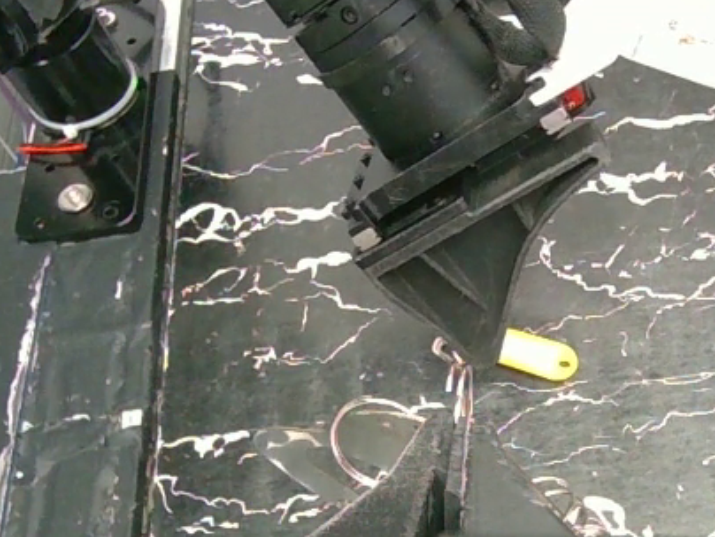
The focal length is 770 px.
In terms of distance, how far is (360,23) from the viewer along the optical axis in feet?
0.85

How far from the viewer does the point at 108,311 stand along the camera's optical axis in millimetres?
440

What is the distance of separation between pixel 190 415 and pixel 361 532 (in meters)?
0.32

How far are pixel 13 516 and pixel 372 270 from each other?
0.22 metres

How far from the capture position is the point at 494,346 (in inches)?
12.91

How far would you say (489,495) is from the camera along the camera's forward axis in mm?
95

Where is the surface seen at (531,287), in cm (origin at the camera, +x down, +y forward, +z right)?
(1.0, 39.1, 9.1)

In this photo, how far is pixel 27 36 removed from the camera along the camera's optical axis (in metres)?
0.43

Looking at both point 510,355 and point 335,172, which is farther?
point 335,172

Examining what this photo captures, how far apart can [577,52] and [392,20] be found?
0.203 ft

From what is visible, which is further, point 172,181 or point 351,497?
point 172,181

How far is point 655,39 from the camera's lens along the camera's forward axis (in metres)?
0.24

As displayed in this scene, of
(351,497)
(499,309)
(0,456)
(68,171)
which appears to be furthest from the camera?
(68,171)

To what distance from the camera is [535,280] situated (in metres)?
0.39

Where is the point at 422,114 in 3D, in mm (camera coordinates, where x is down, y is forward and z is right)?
(-53, 270, 23)

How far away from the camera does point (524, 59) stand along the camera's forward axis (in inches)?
10.79

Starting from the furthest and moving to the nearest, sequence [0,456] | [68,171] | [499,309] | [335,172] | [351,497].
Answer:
[68,171], [335,172], [0,456], [351,497], [499,309]

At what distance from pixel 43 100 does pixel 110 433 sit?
0.20 metres

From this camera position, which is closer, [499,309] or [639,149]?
[499,309]

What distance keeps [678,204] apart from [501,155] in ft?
0.59

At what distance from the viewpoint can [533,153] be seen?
267 mm

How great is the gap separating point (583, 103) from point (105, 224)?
297mm

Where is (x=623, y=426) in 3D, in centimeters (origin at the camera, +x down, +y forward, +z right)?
(7.3, 34.1, 12.5)
